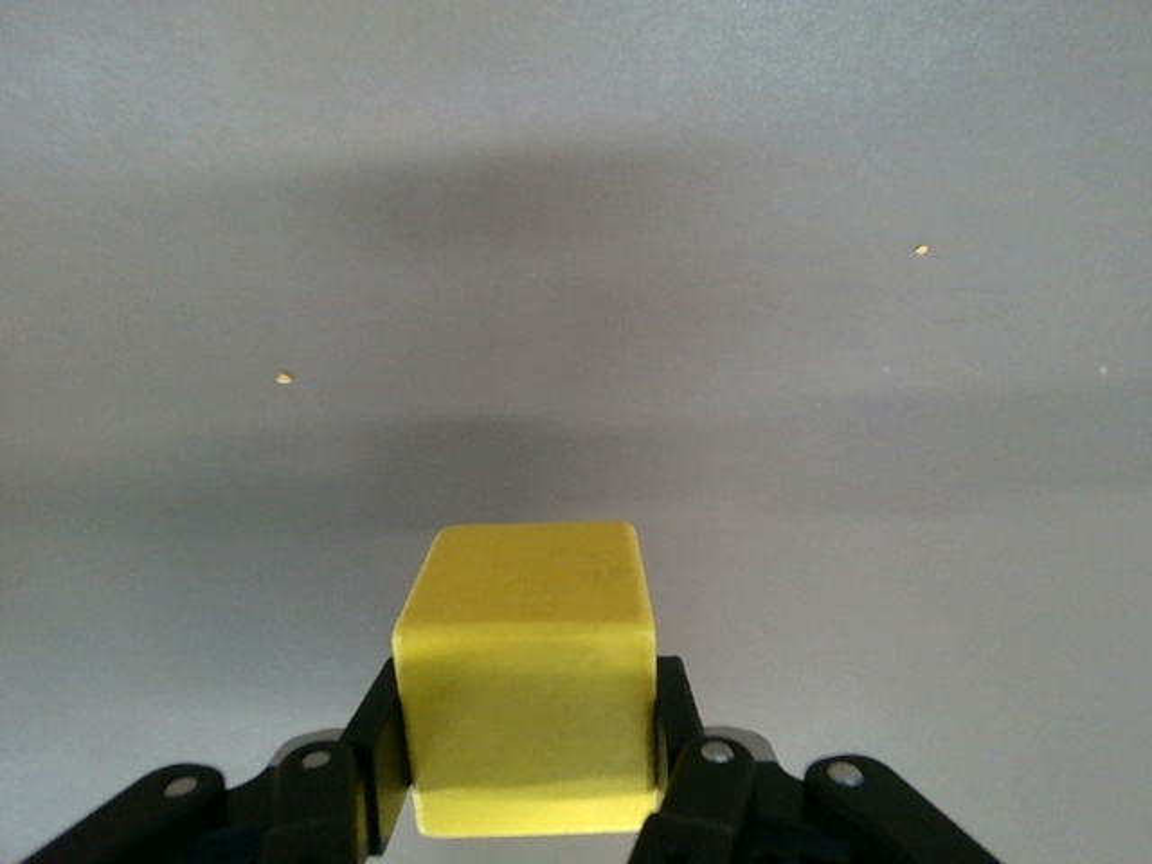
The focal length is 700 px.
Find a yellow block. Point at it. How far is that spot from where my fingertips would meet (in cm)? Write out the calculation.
Where the fingertips would meet: at (534, 688), depth ≈ 16.4 cm
Yellow block: at (526, 629), depth ≈ 12.3 cm
Ahead = object depth - fingertip depth = 12.3 - 16.4 = -4.1 cm
Right of the fingertips ≈ 0.1 cm
Down from the fingertips ≈ -2.5 cm
Total distance = √(ahead² + right² + down²) = √((-4.1)² + 0.1² + (-2.5)²) = 4.8 cm
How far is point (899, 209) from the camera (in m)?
0.230
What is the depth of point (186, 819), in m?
0.099
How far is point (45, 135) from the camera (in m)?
0.252
